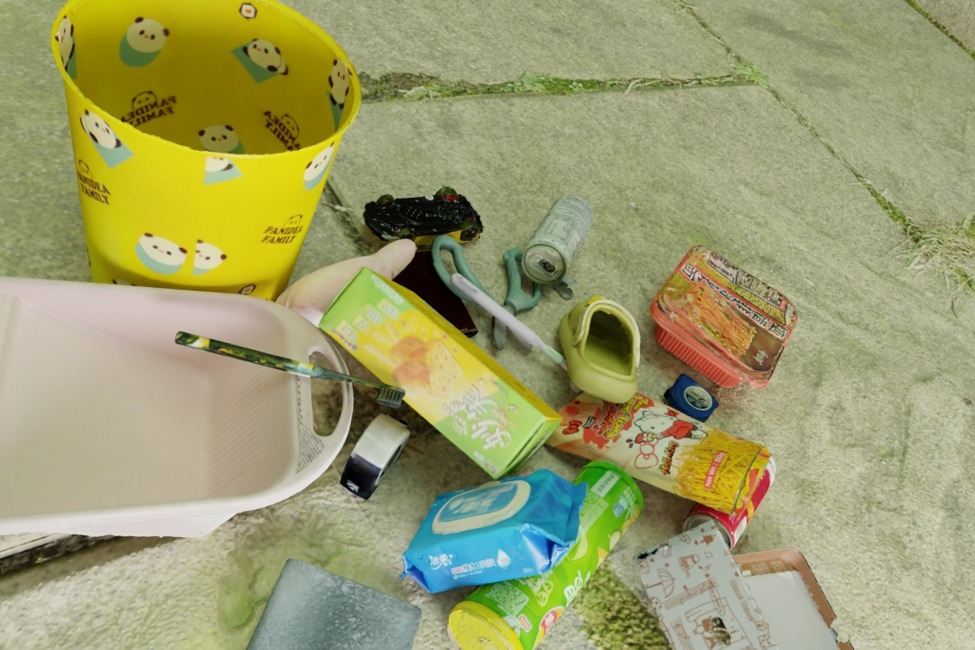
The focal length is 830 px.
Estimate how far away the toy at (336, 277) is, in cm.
81.6
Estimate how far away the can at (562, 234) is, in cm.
101.6
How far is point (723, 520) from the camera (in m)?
0.83
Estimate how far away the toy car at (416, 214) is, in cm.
97.2
